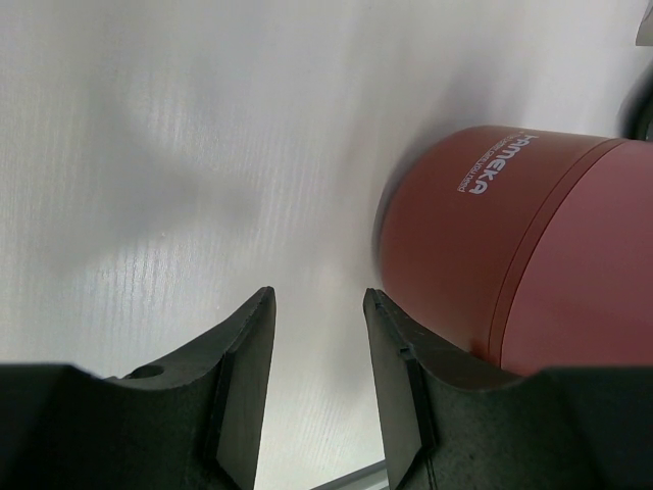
Question: Compute the depth of the point at [442, 198] in camera coordinates. In millimeters, please. Reply in plain English.
Answer: About 203 millimetres.

Question: Tell me the distance between the camera and the point at [337, 35]. In millimeters, please. Reply in plain English.
Answer: Somewhere near 186 millimetres.

Question: Is the point at [289, 284] farther from the camera than the point at [542, 328], or is it the other way around? Reply in plain English.
Answer: The point at [289, 284], I'd say.

Question: distance between the point at [300, 471] and the point at [23, 169]? In millimeters, please. Reply in plain English.
Answer: I get 256 millimetres.

Question: Need to know the nearer one: the point at [300, 471] or the point at [343, 42]. Reply in plain English.
Answer: The point at [343, 42].

Question: Not the pixel distance, the real one: how far is the point at [442, 198] from the point at [343, 42]? In millimeters, please. Reply in plain English.
Answer: Around 90 millimetres.

Question: what is distance between the point at [337, 35] and the point at [289, 284]
In millimeters, please. Reply in plain English.
Answer: That's roughly 128 millimetres.

